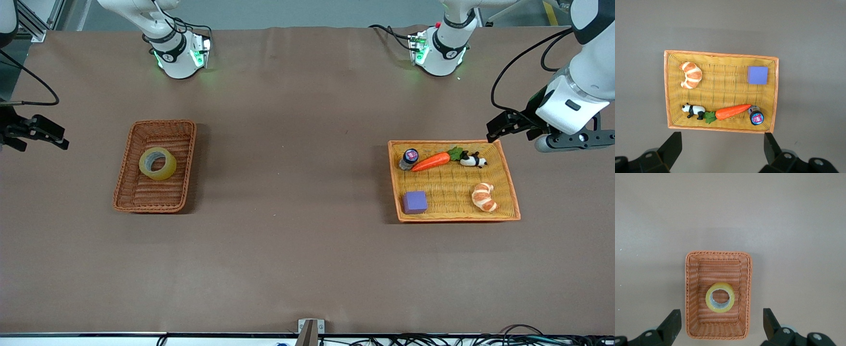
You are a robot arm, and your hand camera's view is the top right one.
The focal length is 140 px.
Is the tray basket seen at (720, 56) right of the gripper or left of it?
Left
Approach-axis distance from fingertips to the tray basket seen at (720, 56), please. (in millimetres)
Roughly 329 mm
